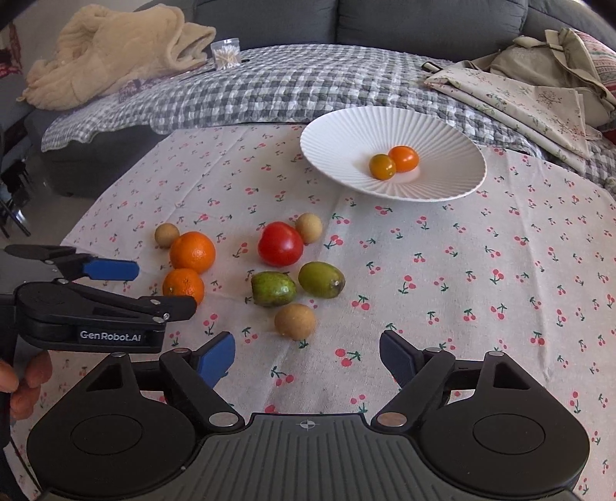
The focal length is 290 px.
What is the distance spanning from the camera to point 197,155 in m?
0.40

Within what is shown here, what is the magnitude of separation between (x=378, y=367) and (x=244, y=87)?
502mm

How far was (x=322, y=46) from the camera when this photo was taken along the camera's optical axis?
2.185 feet

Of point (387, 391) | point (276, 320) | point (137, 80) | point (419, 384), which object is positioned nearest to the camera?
point (419, 384)

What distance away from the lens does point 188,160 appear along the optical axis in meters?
0.40

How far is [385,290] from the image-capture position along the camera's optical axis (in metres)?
0.22

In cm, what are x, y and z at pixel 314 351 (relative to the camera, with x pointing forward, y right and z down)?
(19.8, 0.4, 6.0)

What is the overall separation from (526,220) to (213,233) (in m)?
0.35

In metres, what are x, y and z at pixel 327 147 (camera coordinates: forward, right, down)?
(0.317, 0.022, -0.140)

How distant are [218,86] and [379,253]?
46.3cm

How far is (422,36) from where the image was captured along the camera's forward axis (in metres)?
0.58

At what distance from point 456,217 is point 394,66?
0.45m

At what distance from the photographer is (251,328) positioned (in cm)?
21.5

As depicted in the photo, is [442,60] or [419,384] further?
[442,60]

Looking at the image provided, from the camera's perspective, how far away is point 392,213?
28.0cm

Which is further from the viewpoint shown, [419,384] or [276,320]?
[276,320]

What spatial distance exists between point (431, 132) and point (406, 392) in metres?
0.36

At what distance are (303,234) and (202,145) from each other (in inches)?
11.80

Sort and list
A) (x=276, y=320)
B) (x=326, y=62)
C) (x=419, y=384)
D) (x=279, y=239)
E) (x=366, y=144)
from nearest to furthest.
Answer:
1. (x=419, y=384)
2. (x=276, y=320)
3. (x=279, y=239)
4. (x=366, y=144)
5. (x=326, y=62)

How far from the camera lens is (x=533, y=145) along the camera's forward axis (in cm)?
30.6

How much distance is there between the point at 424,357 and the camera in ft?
0.31

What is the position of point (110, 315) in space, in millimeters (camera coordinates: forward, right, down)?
(130, -110, 27)

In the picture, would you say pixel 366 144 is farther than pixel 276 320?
Yes
